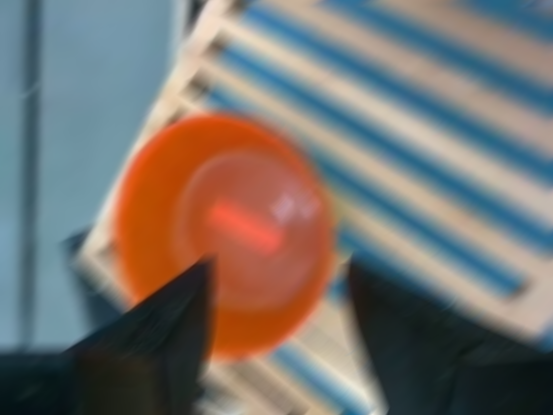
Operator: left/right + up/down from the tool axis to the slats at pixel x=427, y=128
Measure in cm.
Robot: 8.6 centimetres right, 2.9 centimetres up
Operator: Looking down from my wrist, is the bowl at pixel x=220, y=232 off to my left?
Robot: Yes
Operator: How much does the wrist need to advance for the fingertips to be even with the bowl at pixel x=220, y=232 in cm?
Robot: About 10.8 centimetres
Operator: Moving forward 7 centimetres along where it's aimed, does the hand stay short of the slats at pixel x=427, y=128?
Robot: Yes
